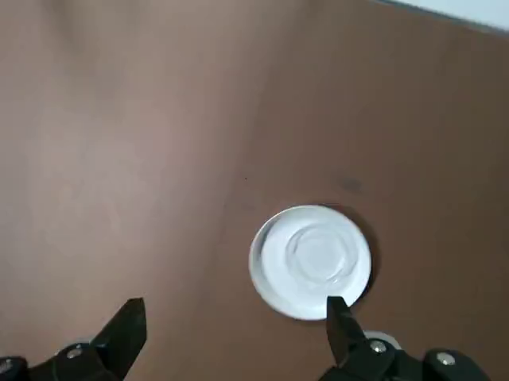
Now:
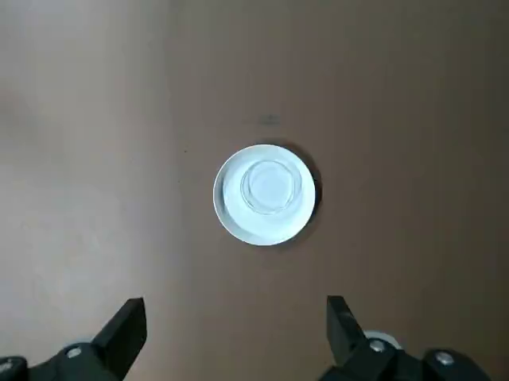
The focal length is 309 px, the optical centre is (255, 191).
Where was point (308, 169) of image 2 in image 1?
[368, 252]
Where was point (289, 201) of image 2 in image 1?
[333, 277]
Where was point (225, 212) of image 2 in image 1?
[259, 261]
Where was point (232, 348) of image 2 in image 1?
out of view
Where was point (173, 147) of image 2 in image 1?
[232, 172]
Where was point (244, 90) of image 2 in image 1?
[333, 141]
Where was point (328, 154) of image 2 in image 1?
[398, 246]
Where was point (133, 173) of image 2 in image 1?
[180, 182]
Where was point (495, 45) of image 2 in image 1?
out of view
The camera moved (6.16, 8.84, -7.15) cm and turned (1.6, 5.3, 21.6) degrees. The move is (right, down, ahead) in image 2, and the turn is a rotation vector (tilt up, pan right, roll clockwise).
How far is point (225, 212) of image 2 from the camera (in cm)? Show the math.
Match in image 1: (259, 261)
Lens distortion: small
With the camera's turn undone = (259, 261) rotated by (-1.6, -5.3, -21.6) degrees = (258, 269)
Disparity in y = 269 - 212 = 57 px
Pixels from centre = 269 - 191 = 78 px
Depth = (focal length · move down - pixels from centre · move ahead) / disparity = (309 · 8.84 - 78 · (-7.15)) / 57 = (2731.56 - (-557.7)) / 57 = 3289.26 / 57 = 57.7 cm
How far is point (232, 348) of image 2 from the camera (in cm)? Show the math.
Match in image 1: out of view, so can't triangulate
Depth by eye ≈ 61.2 cm
